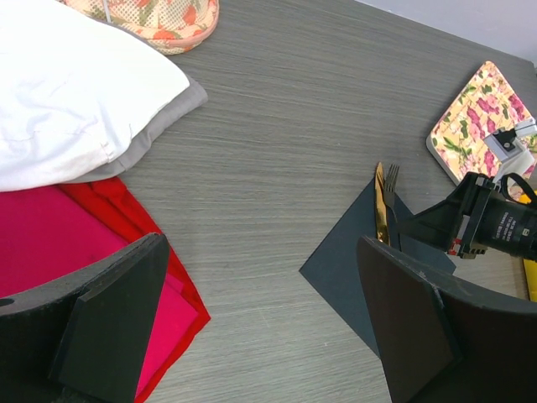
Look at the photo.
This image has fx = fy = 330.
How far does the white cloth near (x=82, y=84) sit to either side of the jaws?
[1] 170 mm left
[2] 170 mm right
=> [1] 170 mm left
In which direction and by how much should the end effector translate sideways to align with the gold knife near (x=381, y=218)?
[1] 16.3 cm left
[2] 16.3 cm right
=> [2] 16.3 cm right
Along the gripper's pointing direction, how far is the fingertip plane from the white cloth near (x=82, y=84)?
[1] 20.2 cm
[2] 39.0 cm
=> [1] 20.2 cm
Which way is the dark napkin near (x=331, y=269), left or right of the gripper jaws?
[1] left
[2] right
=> [2] right
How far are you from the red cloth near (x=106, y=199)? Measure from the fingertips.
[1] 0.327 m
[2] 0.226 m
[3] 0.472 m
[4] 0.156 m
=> [2] 0.226 m
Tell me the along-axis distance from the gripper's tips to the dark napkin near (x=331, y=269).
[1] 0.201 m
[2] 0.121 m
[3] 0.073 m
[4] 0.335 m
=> [2] 0.121 m
